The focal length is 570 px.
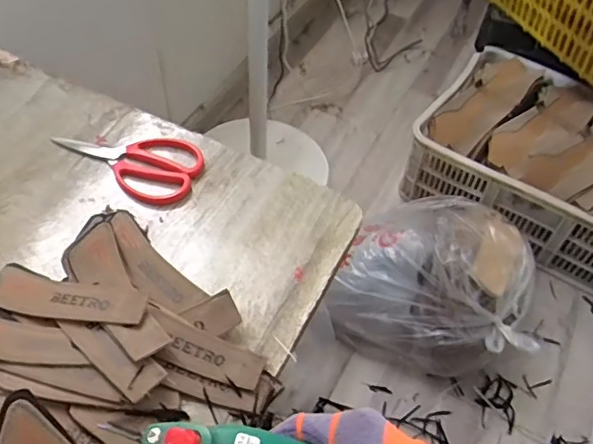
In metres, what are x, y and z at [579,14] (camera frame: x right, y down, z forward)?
(0.613, -0.445, 1.266)

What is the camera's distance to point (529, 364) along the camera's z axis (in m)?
1.139

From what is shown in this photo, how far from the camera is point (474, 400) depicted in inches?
42.92

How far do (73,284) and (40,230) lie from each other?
10.7 cm

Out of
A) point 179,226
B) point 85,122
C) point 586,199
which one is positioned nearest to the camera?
point 179,226

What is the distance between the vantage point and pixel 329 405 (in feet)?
3.536

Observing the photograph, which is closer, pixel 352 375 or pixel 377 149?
pixel 352 375

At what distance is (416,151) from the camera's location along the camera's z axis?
1.332 meters

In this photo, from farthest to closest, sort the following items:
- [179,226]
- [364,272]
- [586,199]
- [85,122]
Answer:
[586,199] → [364,272] → [85,122] → [179,226]

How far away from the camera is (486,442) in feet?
3.438

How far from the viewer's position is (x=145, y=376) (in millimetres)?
494

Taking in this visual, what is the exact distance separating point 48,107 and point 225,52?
2.494 ft

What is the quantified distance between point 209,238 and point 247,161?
0.438 ft

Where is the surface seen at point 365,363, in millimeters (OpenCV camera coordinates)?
(141, 290, 1131)

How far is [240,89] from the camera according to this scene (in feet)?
5.065

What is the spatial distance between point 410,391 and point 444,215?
0.354 metres

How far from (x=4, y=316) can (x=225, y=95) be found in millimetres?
1092

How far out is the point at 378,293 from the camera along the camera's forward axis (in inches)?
40.96

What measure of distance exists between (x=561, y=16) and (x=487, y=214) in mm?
542

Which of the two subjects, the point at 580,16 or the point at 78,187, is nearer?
the point at 78,187

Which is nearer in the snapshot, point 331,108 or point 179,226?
point 179,226

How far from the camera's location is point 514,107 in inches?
53.13

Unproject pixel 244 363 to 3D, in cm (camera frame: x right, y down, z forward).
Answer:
(-4.9, 13.5, 53.0)
